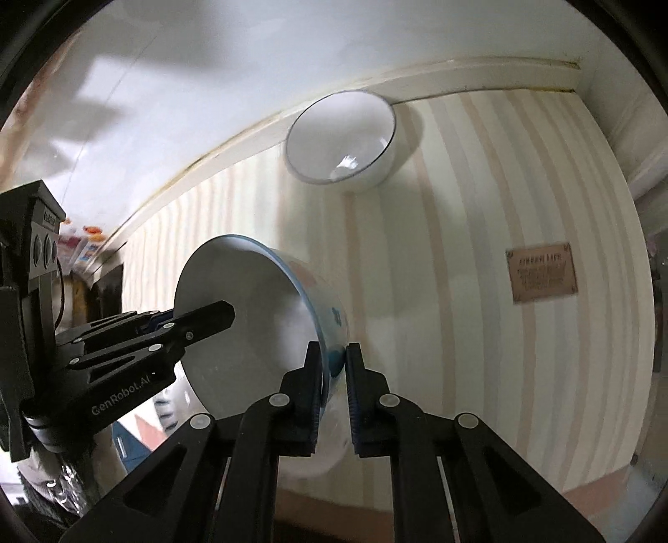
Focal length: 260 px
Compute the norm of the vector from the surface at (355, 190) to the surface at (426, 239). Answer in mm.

91 mm

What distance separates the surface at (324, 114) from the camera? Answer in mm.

246 mm

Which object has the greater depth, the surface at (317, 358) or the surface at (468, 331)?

the surface at (468, 331)

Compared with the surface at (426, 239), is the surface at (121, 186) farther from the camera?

yes

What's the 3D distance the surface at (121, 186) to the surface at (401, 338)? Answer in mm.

520 mm

